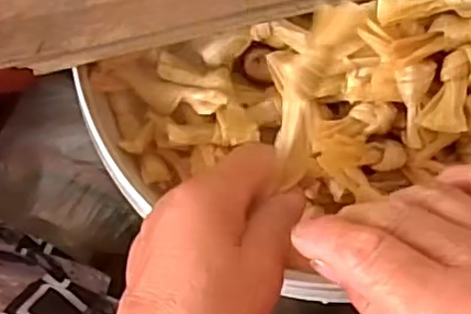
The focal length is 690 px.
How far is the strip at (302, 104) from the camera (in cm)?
31.1
